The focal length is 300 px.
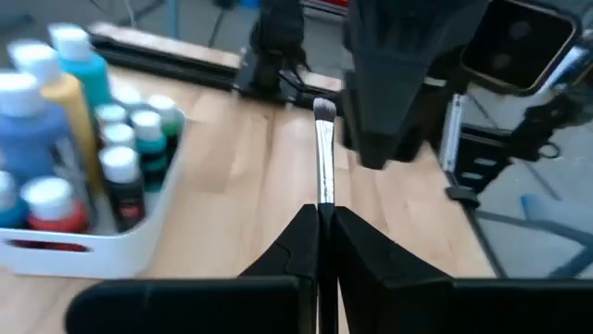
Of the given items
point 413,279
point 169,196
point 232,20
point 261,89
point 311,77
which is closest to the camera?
point 413,279

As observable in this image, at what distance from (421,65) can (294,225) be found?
0.09 metres

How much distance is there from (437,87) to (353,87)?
0.07 m

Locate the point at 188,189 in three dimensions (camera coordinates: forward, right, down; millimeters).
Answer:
(390, -144, 26)

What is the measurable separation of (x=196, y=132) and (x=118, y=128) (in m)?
0.19

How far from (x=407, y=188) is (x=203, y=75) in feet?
1.43

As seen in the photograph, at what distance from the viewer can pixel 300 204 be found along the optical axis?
16.48 inches

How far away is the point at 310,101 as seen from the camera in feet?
1.99

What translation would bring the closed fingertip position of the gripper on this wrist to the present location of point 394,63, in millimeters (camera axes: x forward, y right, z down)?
(14, 29, -63)

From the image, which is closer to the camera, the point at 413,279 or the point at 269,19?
the point at 413,279

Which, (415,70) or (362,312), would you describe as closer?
(362,312)

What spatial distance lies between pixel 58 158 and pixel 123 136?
0.187 feet

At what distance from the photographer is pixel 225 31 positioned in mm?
3040

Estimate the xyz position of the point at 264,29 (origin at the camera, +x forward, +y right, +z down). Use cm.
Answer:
(51.0, -5.9, -23.9)

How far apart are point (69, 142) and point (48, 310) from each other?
14.6 centimetres

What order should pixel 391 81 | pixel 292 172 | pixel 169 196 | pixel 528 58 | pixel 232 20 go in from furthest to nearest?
pixel 232 20 > pixel 292 172 > pixel 169 196 > pixel 528 58 > pixel 391 81

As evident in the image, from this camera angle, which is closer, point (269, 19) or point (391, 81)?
point (391, 81)

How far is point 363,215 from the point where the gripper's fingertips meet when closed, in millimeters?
338

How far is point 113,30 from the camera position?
2.159 ft

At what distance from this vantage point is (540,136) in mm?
657

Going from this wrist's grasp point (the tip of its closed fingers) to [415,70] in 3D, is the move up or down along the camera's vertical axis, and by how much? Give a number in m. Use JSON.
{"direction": "up", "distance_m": 0.060}

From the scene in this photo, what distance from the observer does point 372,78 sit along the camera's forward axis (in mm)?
121

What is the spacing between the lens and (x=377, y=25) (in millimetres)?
127

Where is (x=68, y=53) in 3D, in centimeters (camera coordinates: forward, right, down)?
(27.9, -21.7, -10.9)

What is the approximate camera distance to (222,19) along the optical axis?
3.26 metres

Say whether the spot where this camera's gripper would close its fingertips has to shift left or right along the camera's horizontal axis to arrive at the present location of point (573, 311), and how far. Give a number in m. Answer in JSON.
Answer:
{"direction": "right", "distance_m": 0.022}

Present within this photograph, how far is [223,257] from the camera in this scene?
13.10 inches
